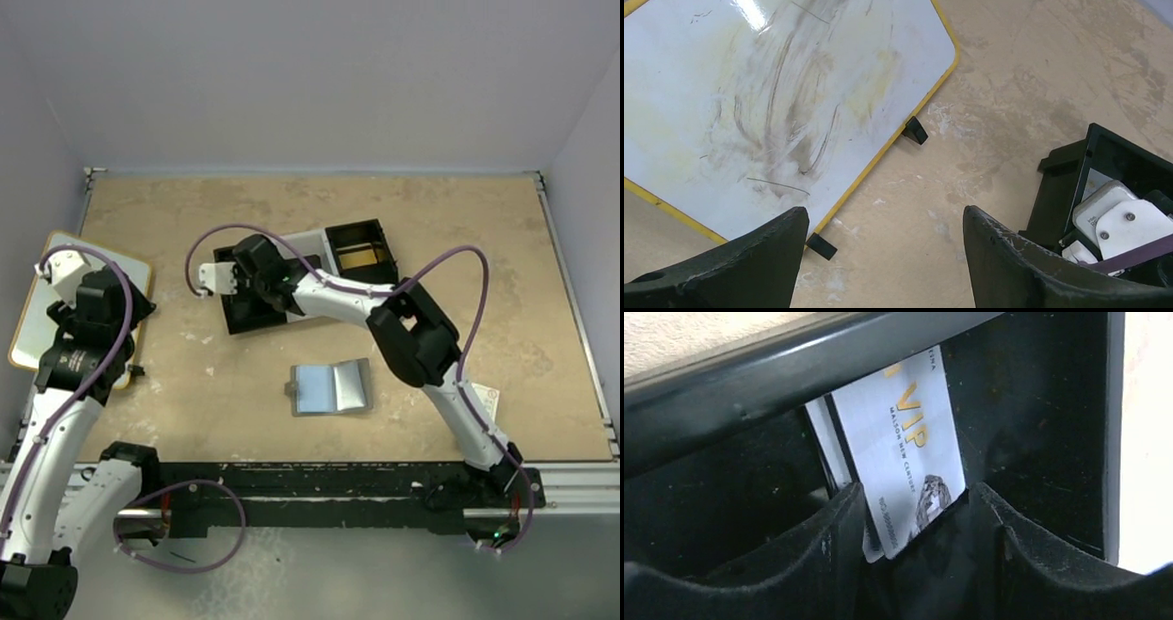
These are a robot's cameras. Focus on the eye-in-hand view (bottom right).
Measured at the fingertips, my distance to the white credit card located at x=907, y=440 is 2 cm.
